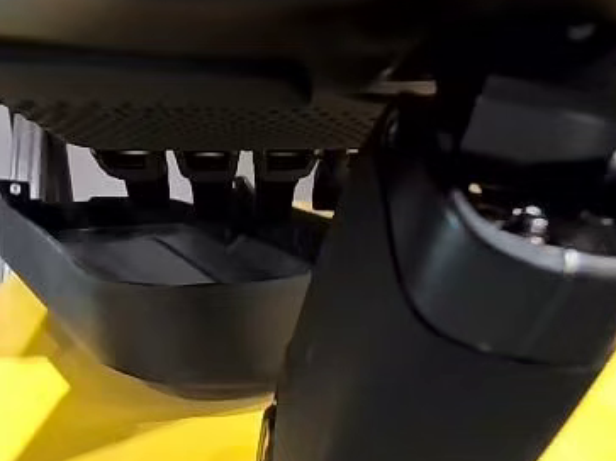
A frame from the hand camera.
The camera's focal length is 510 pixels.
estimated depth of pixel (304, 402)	2.7 inches
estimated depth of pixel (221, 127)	3.3 inches
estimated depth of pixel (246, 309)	5.0 inches
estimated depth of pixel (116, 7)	1.9 inches
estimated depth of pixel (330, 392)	2.6 inches
